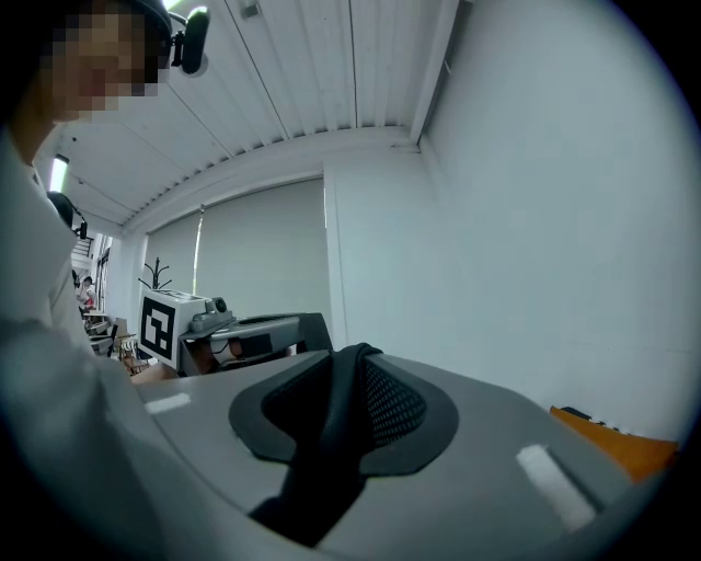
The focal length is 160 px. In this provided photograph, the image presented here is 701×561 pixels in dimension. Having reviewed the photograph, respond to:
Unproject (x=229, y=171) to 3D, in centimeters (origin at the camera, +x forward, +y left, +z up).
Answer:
(152.5, 142.9, 124.3)

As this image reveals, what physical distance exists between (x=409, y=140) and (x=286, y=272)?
75.44 inches

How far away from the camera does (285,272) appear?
162.3 cm

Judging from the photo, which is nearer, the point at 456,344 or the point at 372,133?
the point at 456,344

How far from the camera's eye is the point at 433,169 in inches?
53.12

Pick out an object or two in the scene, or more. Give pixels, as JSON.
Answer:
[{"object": "thicker black strap", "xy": [311, 467]}]

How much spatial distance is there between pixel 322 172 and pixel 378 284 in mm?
1390

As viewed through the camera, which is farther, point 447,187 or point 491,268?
point 447,187

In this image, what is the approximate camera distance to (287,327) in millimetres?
161

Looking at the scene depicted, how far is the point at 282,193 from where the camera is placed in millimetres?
1743

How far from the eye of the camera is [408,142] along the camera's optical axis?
4.768ft

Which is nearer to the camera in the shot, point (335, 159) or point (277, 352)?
point (277, 352)

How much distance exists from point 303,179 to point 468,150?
1.64 meters

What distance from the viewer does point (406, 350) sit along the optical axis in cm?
128.9

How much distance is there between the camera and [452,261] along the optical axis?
134.2 cm

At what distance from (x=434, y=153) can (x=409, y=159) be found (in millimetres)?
271

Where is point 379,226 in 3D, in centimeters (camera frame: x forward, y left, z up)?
(142.7, -27.2, 43.8)

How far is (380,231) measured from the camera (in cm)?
142.0
